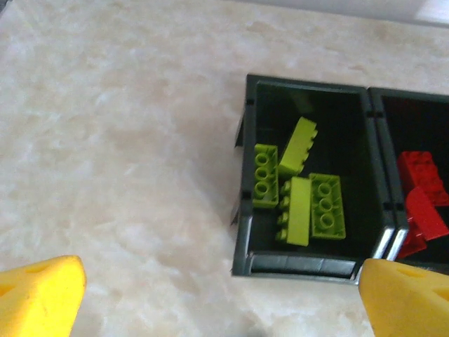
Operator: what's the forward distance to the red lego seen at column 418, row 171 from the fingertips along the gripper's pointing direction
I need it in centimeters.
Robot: About 19.6 cm along the axis.
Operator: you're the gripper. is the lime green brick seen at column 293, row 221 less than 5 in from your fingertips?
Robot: no
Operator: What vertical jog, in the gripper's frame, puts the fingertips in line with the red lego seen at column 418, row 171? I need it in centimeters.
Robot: The up/down move of the end effector in its own frame that lines it up with the red lego seen at column 418, row 171 is 5.8 cm down.
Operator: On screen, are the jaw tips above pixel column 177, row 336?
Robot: Yes.
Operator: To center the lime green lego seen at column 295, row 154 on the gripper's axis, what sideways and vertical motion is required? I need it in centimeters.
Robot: To center the lime green lego seen at column 295, row 154 on the tool axis, the gripper moves 7.5 cm to the right and 3.7 cm down.
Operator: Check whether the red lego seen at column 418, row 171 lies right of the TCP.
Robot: yes
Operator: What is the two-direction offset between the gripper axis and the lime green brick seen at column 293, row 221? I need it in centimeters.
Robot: It's 6.6 cm to the right and 8.1 cm down.
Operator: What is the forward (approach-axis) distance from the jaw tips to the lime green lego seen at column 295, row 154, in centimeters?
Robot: It's 19.3 cm.
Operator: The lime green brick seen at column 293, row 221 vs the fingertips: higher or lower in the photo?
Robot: The lime green brick seen at column 293, row 221 is higher in the photo.
